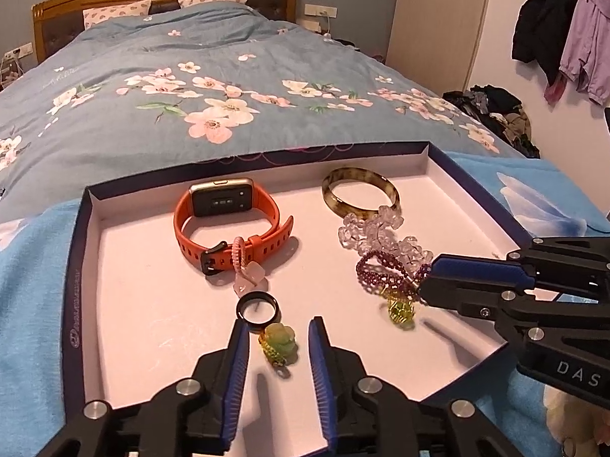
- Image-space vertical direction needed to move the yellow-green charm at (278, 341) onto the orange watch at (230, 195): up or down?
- up
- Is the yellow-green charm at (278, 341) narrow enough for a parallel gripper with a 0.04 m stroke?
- yep
